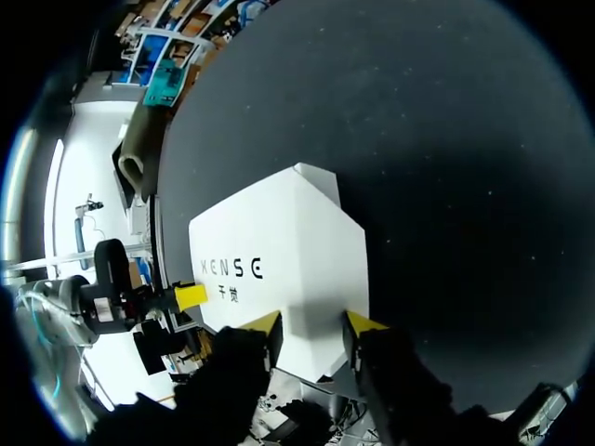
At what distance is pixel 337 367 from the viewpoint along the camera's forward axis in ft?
0.397

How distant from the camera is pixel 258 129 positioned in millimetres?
192

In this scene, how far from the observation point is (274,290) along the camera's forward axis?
12.3cm

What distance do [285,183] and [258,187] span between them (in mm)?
25

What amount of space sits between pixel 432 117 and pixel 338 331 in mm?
157

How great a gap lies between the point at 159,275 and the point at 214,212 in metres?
1.268

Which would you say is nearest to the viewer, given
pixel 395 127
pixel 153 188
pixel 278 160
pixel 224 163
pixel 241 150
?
pixel 395 127

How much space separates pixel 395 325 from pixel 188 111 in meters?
0.643

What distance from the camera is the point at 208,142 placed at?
27.5 cm

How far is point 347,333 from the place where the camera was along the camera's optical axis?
0.315 feet

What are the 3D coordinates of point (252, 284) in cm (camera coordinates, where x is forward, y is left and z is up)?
(13.9, 4.3, -3.5)

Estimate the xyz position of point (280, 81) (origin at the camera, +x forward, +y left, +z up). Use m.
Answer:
(0.169, 0.034, 0.179)

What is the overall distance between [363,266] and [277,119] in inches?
6.49

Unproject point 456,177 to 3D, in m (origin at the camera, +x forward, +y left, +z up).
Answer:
(0.090, -0.089, 0.036)

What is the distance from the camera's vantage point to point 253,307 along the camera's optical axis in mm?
141

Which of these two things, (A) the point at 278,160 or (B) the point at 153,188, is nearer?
(A) the point at 278,160

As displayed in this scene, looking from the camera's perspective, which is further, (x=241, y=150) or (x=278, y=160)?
(x=241, y=150)

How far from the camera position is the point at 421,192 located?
10.6 centimetres

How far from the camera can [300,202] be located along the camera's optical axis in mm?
109

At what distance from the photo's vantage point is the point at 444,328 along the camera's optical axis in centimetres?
9.8

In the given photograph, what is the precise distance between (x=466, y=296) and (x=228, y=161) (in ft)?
0.951

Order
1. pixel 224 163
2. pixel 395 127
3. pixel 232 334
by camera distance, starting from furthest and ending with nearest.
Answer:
pixel 224 163 → pixel 395 127 → pixel 232 334
